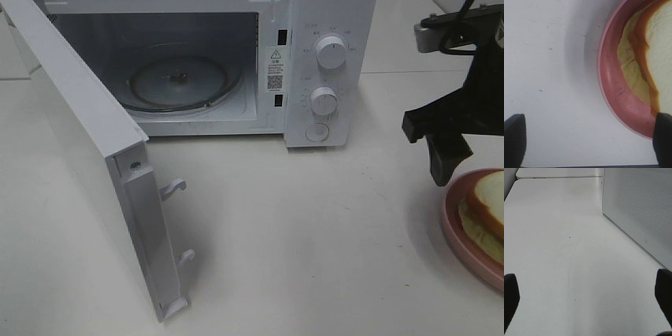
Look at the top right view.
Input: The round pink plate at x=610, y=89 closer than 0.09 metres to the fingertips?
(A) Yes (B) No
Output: B
